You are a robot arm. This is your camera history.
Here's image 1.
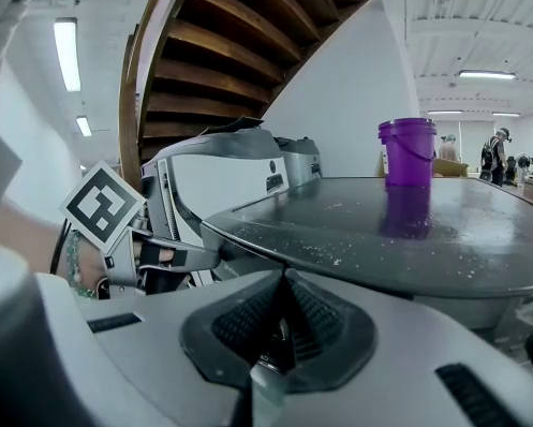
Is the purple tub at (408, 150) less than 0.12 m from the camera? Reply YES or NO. NO
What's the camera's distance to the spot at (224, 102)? 1.395 m
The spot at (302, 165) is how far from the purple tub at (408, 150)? 0.830 m
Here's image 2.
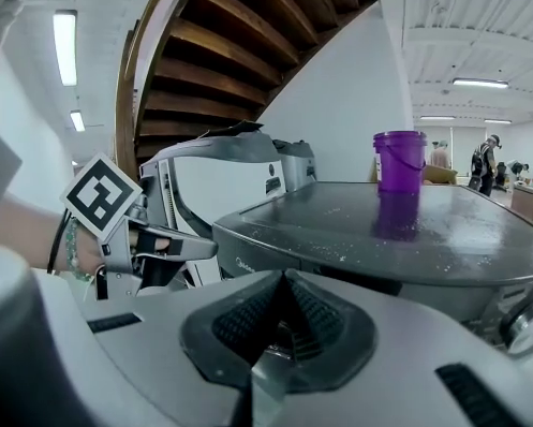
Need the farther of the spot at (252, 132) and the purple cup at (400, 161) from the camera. the spot at (252, 132)
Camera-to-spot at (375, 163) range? 0.833 m
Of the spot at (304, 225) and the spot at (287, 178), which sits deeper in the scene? the spot at (287, 178)
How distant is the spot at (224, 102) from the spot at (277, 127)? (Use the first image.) 0.616 m
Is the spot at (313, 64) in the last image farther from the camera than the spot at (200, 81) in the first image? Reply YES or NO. YES
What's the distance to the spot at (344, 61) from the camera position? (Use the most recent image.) 0.983 m
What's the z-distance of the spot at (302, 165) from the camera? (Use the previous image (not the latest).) 1.095 m
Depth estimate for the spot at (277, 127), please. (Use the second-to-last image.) 1.623 m
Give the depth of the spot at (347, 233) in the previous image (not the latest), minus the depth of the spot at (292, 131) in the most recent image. -1.368 m
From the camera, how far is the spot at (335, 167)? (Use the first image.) 1.418 m
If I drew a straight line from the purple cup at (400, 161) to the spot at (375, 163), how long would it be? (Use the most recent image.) 0.600 m
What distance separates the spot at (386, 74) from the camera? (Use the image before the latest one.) 0.826 m
